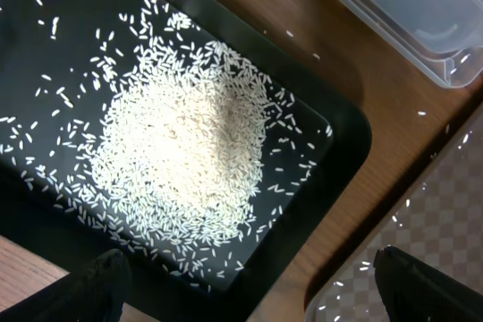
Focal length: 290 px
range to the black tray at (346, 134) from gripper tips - 14.7 centimeters
